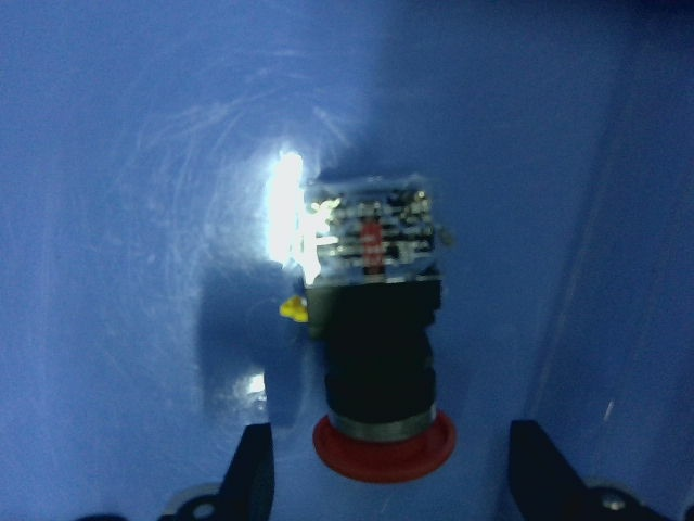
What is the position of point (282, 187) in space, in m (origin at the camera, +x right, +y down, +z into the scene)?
(-0.021, -0.022, 0.150)

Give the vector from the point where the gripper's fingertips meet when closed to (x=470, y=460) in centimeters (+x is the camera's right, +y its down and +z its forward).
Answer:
(2.9, 1.1, 1.3)

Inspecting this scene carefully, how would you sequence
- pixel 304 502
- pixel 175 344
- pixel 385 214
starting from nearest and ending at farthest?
pixel 304 502, pixel 385 214, pixel 175 344

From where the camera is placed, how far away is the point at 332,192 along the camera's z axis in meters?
0.144

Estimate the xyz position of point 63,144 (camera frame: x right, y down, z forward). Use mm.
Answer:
(-85, -34, 147)

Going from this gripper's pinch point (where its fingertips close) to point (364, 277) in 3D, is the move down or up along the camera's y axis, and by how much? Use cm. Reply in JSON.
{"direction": "up", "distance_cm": 5.4}

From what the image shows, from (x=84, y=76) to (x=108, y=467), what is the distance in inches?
5.15

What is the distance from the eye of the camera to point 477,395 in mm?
166

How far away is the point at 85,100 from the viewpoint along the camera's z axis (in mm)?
144

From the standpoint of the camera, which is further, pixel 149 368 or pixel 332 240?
pixel 149 368

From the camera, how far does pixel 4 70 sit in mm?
141

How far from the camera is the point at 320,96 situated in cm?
14.3

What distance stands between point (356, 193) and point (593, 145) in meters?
0.070

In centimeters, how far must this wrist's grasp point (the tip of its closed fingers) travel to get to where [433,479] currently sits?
3.0

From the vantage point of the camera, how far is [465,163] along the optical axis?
14.7cm

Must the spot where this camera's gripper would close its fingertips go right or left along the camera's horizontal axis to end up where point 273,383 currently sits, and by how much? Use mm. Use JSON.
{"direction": "left", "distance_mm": 38}

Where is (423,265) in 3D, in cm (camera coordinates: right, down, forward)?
(2.1, 0.2, 14.4)

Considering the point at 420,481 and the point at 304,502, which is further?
the point at 420,481

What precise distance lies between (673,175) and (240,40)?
131mm

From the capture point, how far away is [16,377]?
0.168m

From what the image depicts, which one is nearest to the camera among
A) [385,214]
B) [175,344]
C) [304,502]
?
[304,502]

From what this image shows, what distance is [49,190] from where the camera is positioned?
0.151 metres

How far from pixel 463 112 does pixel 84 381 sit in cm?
15.0

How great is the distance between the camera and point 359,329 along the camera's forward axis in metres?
0.140

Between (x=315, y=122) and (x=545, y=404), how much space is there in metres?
0.118

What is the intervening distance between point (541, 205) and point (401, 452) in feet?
0.268

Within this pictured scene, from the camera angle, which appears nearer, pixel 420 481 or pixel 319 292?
pixel 319 292
